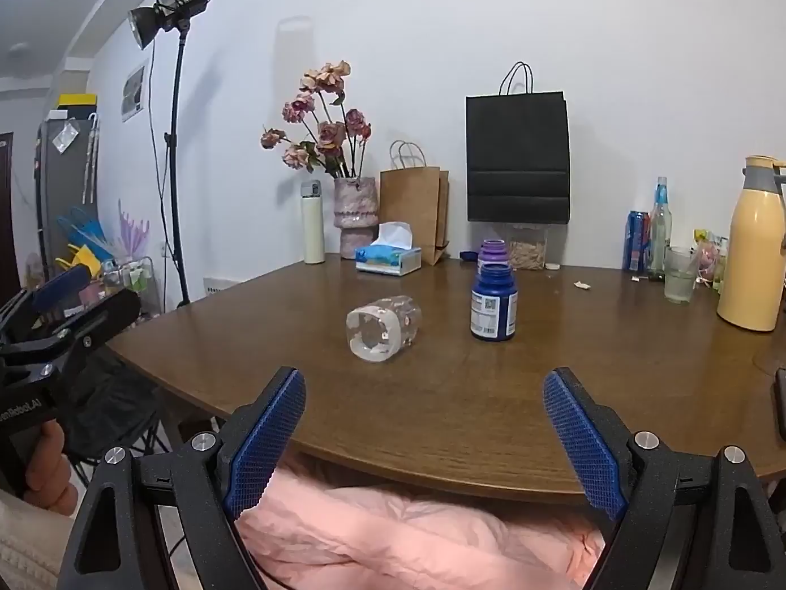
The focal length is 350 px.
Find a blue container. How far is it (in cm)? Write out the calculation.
Pixel: (494, 296)
Edge pixels: (491, 341), (496, 264)
Apparent span = sqrt((496 - 491)^2 + (341 - 264)^2) = 77 px
Physical span ≈ 10.4 cm
Distance = focal length * physical span / apparent span = 350 * 10.4 / 77 = 47.3 cm
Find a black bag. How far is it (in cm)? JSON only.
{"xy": [519, 176], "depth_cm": 78.2}
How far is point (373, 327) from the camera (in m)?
0.404
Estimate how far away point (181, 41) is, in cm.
75.8
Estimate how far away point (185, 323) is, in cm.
51.0
